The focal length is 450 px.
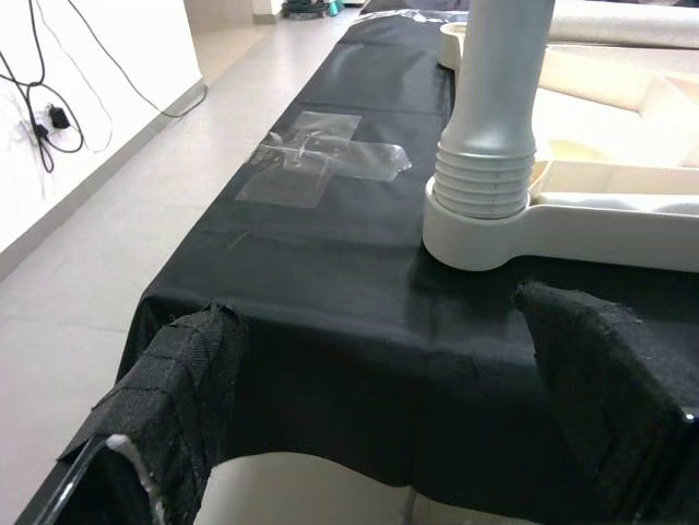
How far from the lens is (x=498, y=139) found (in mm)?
193

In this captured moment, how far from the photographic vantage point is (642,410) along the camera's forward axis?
0.210 ft

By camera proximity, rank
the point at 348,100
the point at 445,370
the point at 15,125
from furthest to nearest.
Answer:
the point at 15,125
the point at 348,100
the point at 445,370

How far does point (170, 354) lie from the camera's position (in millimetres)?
73

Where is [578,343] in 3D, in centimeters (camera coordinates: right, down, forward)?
(4.1, 1.5, 8.0)

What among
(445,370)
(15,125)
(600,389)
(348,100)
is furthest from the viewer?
(15,125)

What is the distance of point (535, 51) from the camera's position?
175 mm

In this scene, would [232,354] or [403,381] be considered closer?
[232,354]

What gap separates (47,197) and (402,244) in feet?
5.08

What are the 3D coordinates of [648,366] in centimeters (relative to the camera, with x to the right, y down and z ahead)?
(4.3, 1.5, 6.5)

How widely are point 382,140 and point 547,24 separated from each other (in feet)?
0.55

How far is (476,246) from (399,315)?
2.09 inches

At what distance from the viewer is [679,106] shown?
330 millimetres

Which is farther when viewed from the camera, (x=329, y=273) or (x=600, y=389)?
(x=329, y=273)

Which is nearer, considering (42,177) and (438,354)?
(438,354)

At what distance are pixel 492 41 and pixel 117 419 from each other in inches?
7.09

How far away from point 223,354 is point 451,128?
0.16 metres

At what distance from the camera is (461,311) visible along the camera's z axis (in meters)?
0.21

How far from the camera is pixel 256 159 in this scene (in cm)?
31.2

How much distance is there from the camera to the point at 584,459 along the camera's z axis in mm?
78

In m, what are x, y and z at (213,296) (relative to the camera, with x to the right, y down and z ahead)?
(-0.067, 0.017, 0.214)

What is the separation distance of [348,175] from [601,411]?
0.776 feet

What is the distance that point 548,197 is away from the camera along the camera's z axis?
22.6 centimetres
